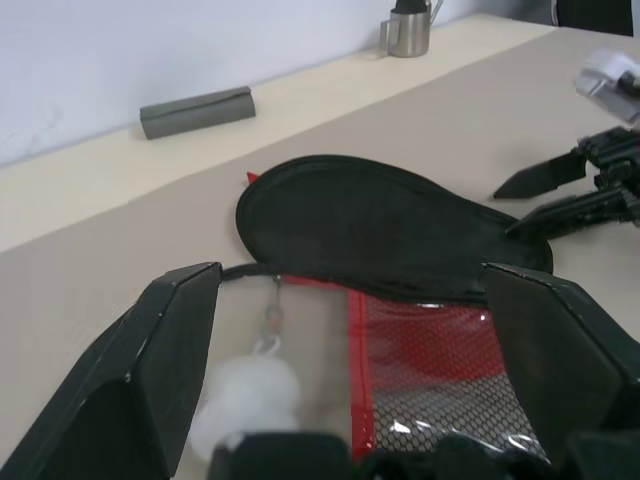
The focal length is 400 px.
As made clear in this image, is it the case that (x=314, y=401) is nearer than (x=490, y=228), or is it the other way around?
(x=314, y=401)

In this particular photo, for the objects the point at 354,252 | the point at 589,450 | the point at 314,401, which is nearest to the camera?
the point at 589,450

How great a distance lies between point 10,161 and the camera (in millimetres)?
562

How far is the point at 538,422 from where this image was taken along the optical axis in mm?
76

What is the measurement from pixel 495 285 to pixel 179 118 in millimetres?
571

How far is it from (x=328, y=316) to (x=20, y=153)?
1.826 ft

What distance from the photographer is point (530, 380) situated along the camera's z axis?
7.8cm

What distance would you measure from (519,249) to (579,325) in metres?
0.271

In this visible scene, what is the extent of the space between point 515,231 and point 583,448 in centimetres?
30.1

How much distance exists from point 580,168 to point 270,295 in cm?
27.5

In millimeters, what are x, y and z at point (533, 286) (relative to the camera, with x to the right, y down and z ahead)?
(44, 10, 79)

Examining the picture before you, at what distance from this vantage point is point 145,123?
0.565 metres

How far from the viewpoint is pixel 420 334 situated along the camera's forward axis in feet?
0.824

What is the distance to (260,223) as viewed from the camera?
0.368m

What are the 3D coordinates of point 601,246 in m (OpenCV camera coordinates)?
(0.224, 0.005, 0.305)

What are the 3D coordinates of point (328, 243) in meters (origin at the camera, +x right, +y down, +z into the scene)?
(0.009, 0.003, 0.342)

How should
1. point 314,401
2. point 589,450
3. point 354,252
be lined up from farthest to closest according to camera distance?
point 354,252
point 314,401
point 589,450

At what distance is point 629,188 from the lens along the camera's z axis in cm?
27.6

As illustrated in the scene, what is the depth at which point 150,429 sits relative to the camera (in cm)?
6.3

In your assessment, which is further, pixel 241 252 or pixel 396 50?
pixel 396 50

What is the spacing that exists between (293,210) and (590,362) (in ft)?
1.068

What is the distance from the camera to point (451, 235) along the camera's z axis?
1.093 feet

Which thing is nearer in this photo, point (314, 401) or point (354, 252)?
point (314, 401)
